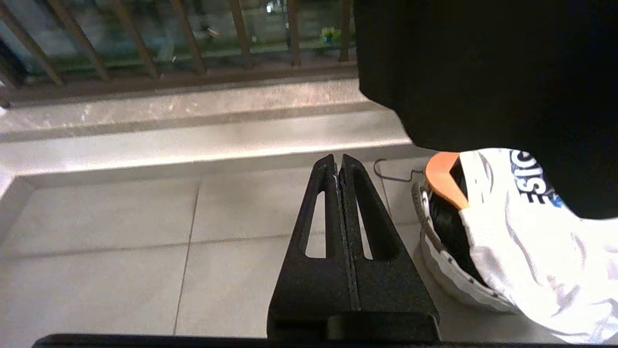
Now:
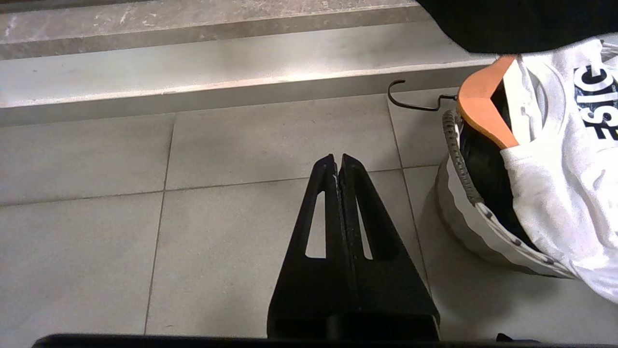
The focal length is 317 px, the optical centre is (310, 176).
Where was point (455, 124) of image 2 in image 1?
[422, 192]
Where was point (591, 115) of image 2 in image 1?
[525, 184]
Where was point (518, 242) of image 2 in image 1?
[472, 280]
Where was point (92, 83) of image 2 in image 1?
[137, 153]
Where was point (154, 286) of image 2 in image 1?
[177, 327]
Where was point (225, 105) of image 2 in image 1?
[243, 170]
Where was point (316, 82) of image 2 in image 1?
[319, 153]
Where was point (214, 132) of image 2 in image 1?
[233, 193]
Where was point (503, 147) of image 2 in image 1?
[459, 208]
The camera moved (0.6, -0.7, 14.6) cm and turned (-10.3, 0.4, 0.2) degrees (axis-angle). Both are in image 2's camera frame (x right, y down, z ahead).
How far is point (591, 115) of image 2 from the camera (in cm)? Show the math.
Match in image 1: (525, 184)
Lens distortion: small
Without the rotation = (525, 184) rotated by (10.3, -0.4, -0.2) degrees = (524, 126)
Shift in x = 524 − 591 = -67 px
Pixels from centre = 524 − 310 = 214 px
Depth = (focal length × move right − pixels from centre × move ahead) / shift = (317 × 0.6 − 214 × 14.6) / (-67) = (190.2 − 3124.4) / (-67) = -2934.2 / (-67) = 43.8 cm
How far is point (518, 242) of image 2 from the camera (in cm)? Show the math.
Match in image 1: (472, 280)
Lens distortion: small
Without the rotation = (472, 280) rotated by (10.3, -0.4, -0.2) degrees = (463, 219)
Shift in x = 463 − 518 = -55 px
Pixels from centre = 463 − 310 = 153 px
Depth = (focal length × move right − pixels from centre × move ahead) / shift = (317 × 0.6 − 153 × 14.6) / (-55) = (190.2 − 2233.8) / (-55) = -2043.6 / (-55) = 37.2 cm
